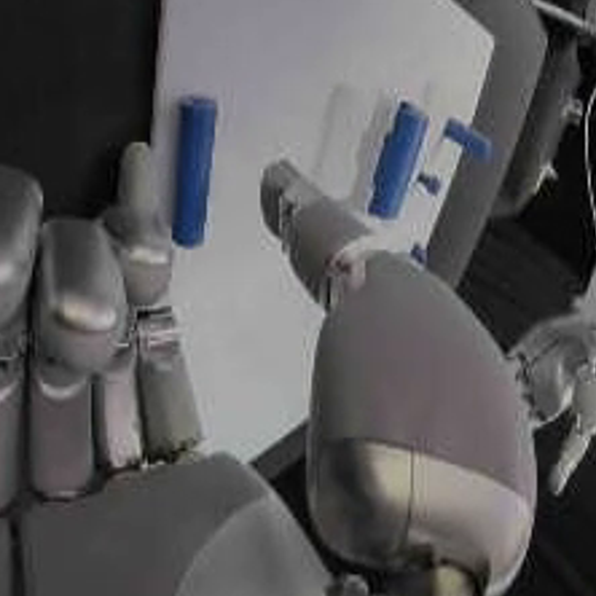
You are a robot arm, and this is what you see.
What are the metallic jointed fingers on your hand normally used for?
Grasping and holding objects
Depth of the blue bar @ x=194, y=170 from the viewer?
5.0 inches
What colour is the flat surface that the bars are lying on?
White or light grey
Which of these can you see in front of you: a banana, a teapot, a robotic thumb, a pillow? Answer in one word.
Thumb
